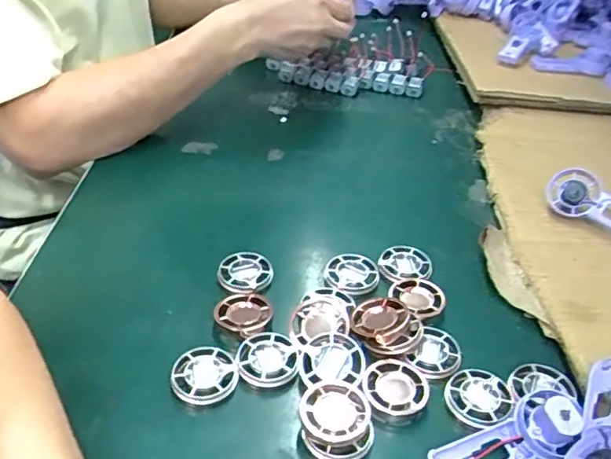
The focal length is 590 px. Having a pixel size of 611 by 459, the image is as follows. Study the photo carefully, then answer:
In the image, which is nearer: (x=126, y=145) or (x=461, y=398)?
(x=461, y=398)

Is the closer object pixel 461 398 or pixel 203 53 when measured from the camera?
pixel 461 398

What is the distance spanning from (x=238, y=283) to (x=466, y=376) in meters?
0.167

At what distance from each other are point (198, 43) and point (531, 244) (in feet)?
1.166

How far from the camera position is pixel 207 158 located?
1.910ft

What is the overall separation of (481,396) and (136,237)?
0.287 metres

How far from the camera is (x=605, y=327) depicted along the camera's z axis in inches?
15.28

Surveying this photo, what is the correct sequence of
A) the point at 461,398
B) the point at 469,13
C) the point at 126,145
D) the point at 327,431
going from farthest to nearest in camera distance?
the point at 469,13 → the point at 126,145 → the point at 461,398 → the point at 327,431

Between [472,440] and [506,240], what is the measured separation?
0.196 m

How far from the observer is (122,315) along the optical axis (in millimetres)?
397

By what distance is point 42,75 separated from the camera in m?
0.523

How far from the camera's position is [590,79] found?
67.5 centimetres

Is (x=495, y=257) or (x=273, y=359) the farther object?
(x=495, y=257)

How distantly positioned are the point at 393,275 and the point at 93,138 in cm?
30.1

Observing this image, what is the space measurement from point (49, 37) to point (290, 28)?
227mm

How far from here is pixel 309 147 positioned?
0.598m

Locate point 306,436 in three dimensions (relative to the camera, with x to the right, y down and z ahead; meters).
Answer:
(0.001, 0.114, 0.324)

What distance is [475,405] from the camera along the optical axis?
346mm

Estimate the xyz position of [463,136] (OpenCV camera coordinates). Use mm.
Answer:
(170, -100, 633)

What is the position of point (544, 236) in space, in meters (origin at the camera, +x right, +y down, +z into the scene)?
(0.192, 0.005, 0.472)

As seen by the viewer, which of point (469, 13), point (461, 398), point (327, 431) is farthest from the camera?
point (469, 13)

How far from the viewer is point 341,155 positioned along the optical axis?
58.9 cm

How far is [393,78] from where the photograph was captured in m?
0.705
